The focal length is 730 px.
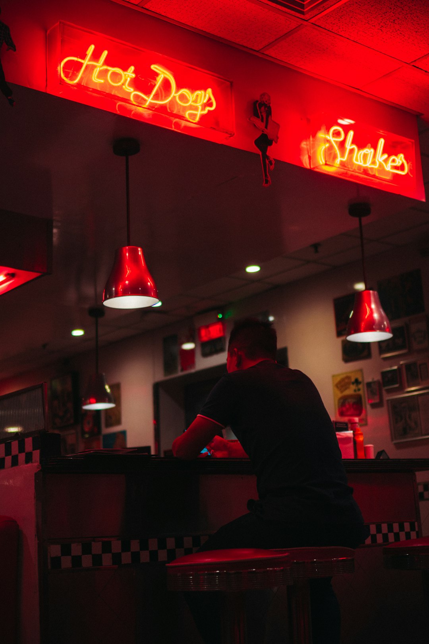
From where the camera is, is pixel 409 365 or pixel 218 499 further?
pixel 409 365

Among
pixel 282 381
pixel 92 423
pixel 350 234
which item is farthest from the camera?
pixel 92 423

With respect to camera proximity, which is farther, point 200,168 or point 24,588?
point 200,168

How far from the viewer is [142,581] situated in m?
2.92

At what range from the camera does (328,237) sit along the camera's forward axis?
17.4ft

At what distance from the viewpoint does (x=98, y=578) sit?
111 inches

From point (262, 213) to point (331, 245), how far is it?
2074 mm

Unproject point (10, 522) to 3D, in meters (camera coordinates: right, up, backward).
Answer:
(-0.80, -0.78, -2.87)

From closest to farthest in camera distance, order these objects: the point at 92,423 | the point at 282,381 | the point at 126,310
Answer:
the point at 282,381
the point at 126,310
the point at 92,423

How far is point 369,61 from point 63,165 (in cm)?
176

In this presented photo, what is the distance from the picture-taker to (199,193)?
4328 mm

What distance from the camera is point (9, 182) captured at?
404cm

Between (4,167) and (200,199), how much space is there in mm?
1169

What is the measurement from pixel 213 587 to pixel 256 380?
774 millimetres

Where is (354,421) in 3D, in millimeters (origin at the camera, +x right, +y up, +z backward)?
(837, -595, -4387)

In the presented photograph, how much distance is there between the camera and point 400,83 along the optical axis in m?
4.26

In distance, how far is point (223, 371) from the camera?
8.38 metres

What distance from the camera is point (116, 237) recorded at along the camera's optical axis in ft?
16.4

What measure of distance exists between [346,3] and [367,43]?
14.5 inches

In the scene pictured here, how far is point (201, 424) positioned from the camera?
2688 millimetres

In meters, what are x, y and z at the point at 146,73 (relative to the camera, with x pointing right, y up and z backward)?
(-0.32, 1.16, -3.44)

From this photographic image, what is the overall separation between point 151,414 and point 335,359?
9.23 ft

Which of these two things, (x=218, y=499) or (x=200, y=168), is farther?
(x=200, y=168)
